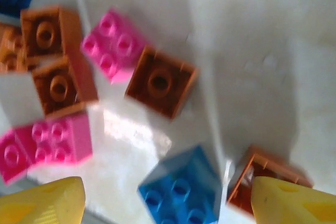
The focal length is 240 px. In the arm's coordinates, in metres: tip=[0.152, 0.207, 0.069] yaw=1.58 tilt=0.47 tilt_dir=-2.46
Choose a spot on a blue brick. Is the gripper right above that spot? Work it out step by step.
Blue brick: at (182, 193)
Spot straight below the gripper: (184, 164)
Gap right in the picture ≈ 0.001 m
Gap up in the picture ≈ -0.012 m
Picture right, in the arm's axes = (cos(yaw), sin(yaw)) = (cos(1.58), sin(1.58)) = (-0.009, 1.000)
Picture up, in the arm's axes = (-sin(yaw), cos(yaw)) = (-1.000, -0.009)
Move = gap right * picture right + gap up * picture up = 0.001 * (-0.009, 1.000) + (-0.012) * (-1.000, -0.009) = (0.012, 0.001) m
Goal = tip + move = (0.152, 0.207) + (0.012, 0.001) = (0.164, 0.208) m
Length of the move = sqrt(0.012^2 + 0.001^2) = 0.012 m
Lined up (within 0.02 m)? 0.012 < 0.02, so yes
